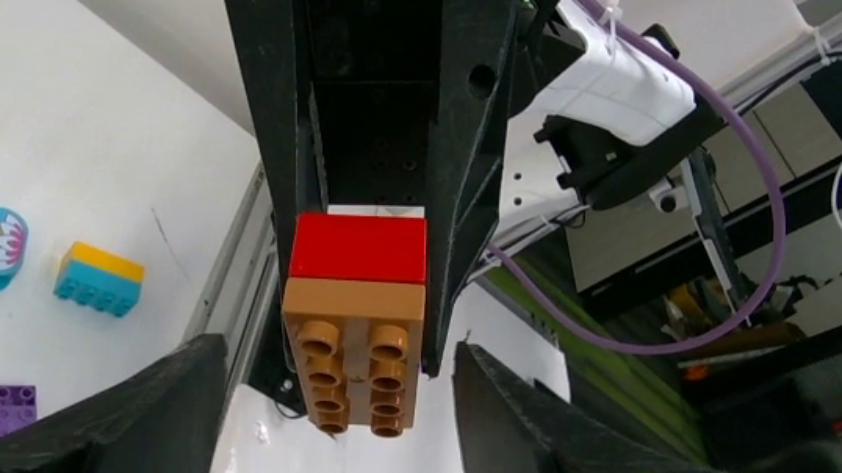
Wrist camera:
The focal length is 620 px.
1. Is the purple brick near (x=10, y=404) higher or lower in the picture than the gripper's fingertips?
In the picture, the purple brick near (x=10, y=404) appears lower than the gripper's fingertips.
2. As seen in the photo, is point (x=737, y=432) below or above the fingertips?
Point (x=737, y=432) appears below the fingertips in the photo.
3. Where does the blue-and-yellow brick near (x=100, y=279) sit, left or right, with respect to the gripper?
Easy: left.
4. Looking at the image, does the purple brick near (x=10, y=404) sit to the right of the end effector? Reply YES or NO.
NO
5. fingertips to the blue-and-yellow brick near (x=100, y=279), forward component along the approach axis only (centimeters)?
About 25.0 cm.
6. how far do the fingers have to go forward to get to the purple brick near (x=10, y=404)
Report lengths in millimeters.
Roughly 127 mm ahead of the tips.
